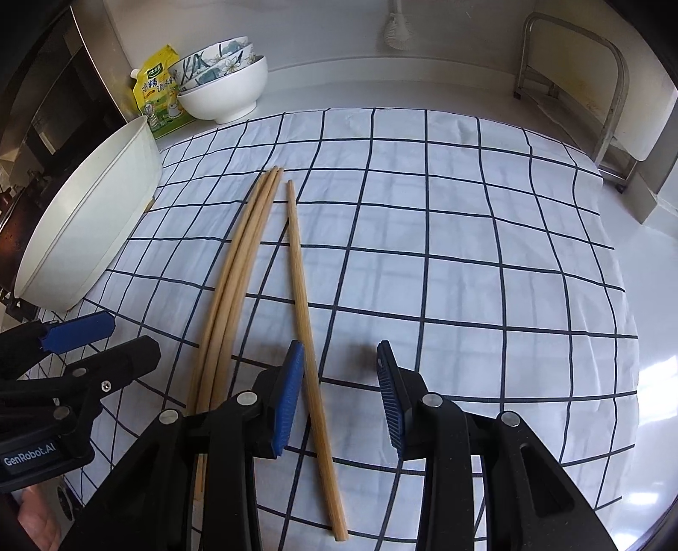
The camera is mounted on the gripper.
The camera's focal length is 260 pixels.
Checking: how far is point (325, 497) from my camera right now?
91 mm

Verify: point (383, 429) has smaller depth from the camera than point (159, 183).
yes

Which is the far one, point (174, 170) or point (388, 455)?
point (174, 170)

Assess if point (394, 147) is at a larger distance from the camera than point (183, 422).
yes

If I drew a straight line from point (183, 422) to point (394, 147), how long would it be?
230 mm

From point (383, 429), how far is point (159, 183)?
341 mm

What's the spatial distance between point (388, 455) and point (325, 497)?
38 mm

